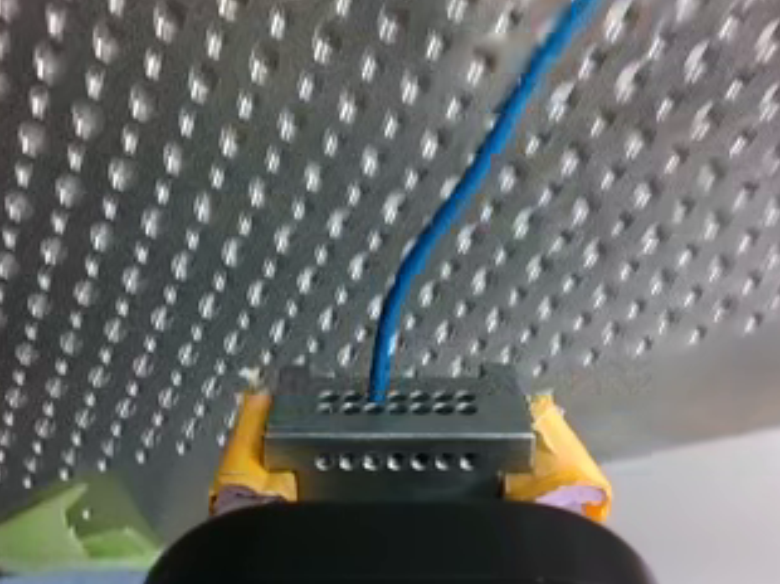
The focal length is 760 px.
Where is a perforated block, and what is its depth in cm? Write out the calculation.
Pixel: (401, 419)
Endpoints: (264, 442), (528, 429)
Apparent size = sqrt((528 - 264)^2 + (442 - 429)^2) = 264 px
Real size: about 4.0 cm
Depth = focal length * real size / apparent size = 760 * 4.0 / 264 = 11.5 cm
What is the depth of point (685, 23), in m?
0.214
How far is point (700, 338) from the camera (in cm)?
29.2
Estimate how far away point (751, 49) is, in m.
0.218
